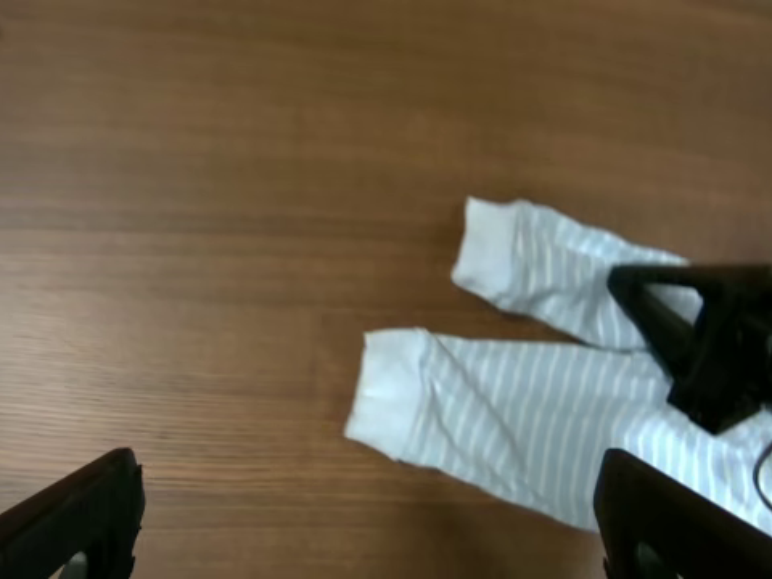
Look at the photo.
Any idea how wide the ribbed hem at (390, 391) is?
3.6 cm
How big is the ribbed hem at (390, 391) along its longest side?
6.6 cm
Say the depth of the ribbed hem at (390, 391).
28.9 cm
